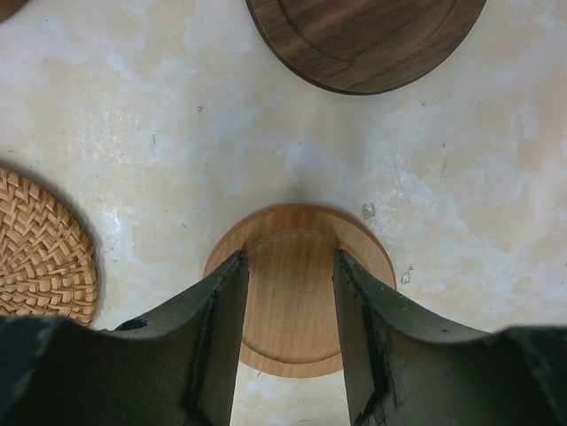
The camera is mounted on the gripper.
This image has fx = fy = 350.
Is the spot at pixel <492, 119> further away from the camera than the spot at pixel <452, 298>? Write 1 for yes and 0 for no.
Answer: 0
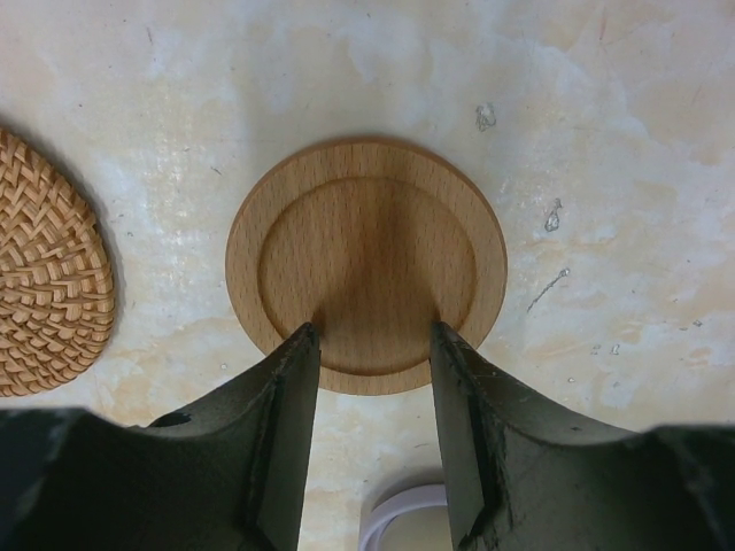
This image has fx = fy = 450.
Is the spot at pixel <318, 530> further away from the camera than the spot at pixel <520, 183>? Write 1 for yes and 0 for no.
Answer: 1
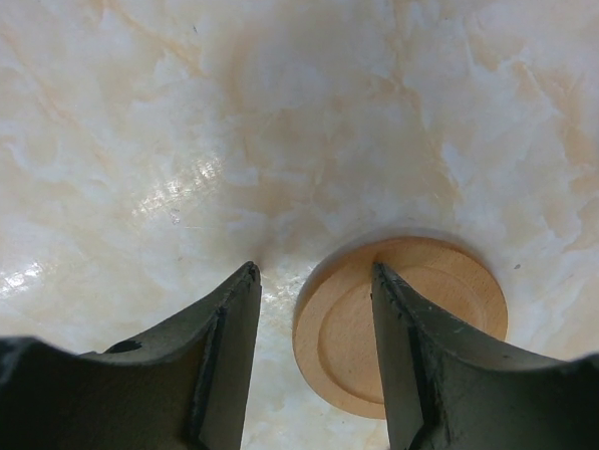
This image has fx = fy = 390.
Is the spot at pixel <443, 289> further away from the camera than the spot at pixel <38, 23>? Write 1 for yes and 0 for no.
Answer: 1
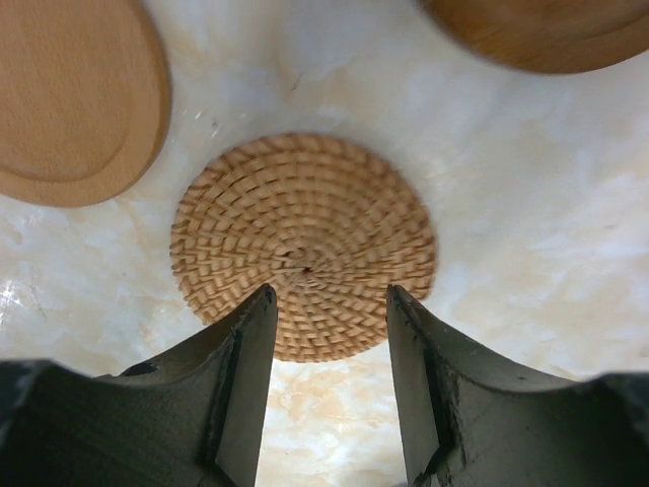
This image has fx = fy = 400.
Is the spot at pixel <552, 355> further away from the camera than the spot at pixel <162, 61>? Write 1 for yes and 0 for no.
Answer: 1
